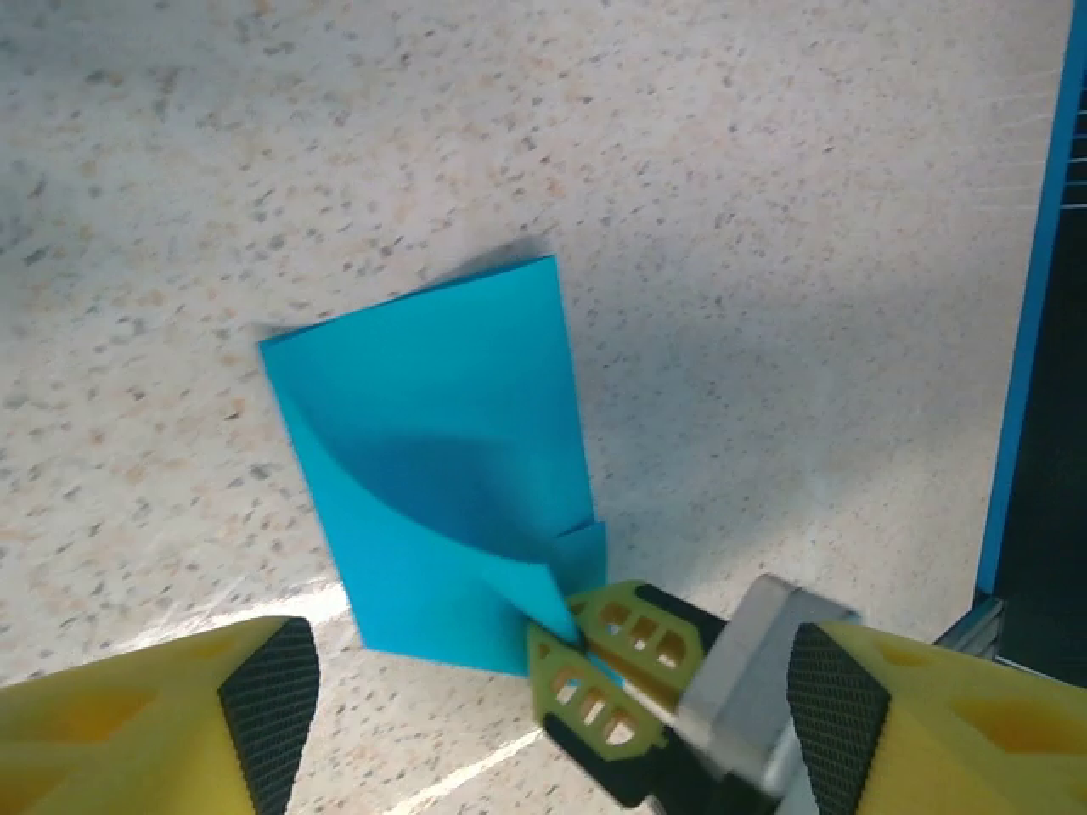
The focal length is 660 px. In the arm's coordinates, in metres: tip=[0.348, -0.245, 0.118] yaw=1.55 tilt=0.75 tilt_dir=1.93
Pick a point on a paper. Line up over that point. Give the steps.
Paper: at (428, 403)
Going straight down, the gripper lands at: (286, 470)
Gap right in the image ≈ 0.043 m
Gap up in the image ≈ 0.012 m
Image right, in the arm's axes = (cos(yaw), sin(yaw)) = (cos(1.55), sin(1.55)) = (0.021, 1.000)
Image up, in the arm's axes = (-sin(yaw), cos(yaw)) = (-1.000, 0.021)
Move = gap right × image right + gap up × image up = 0.043 × (0.021, 1.000) + 0.012 × (-1.000, 0.021) = (-0.011, 0.043) m
Target = tip + move = (0.348, -0.245) + (-0.011, 0.043) = (0.337, -0.202) m
Distance to move = √((-0.011)² + 0.043²) = 0.044 m
Lined up before the move (within 0.02 m)? 0.044 ≥ 0.02, so no
